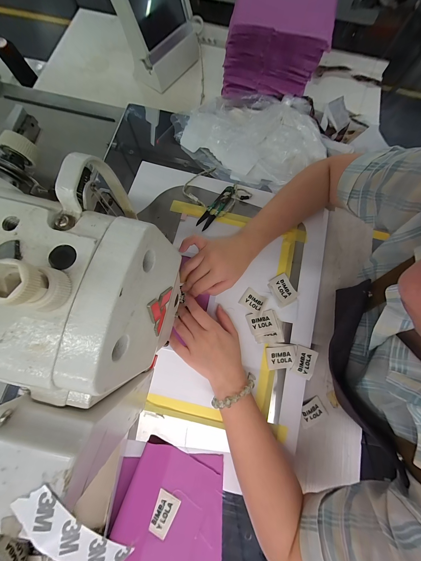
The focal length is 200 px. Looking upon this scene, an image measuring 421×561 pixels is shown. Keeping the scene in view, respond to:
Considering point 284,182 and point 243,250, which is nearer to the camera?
point 243,250

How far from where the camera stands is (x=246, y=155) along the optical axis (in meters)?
0.388

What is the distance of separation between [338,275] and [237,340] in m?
0.242

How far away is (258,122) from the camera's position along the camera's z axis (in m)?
0.407

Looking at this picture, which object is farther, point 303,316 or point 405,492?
point 303,316

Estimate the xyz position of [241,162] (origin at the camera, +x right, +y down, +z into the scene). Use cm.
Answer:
(6.2, -23.1, 39.1)

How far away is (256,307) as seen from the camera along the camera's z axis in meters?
0.349

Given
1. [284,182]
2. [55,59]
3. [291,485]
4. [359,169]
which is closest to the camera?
[291,485]

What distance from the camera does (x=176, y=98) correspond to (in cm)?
48.0

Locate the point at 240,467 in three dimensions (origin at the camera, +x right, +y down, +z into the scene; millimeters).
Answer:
(40, 247, 267)

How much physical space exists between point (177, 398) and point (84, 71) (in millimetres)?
758

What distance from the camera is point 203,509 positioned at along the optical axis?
290 mm

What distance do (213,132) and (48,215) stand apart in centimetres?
39.4

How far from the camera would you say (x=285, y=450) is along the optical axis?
0.298 m

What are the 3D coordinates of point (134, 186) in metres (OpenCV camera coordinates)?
(-0.149, -0.185, 0.399)

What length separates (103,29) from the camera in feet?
1.646

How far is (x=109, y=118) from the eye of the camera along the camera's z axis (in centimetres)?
44.6

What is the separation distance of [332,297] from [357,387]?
0.533ft

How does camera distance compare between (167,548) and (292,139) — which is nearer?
(167,548)

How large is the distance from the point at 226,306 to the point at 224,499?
0.277 m

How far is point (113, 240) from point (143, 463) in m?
0.357

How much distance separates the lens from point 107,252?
3.99 inches

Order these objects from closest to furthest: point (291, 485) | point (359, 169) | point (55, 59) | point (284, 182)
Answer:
point (291, 485) < point (359, 169) < point (284, 182) < point (55, 59)
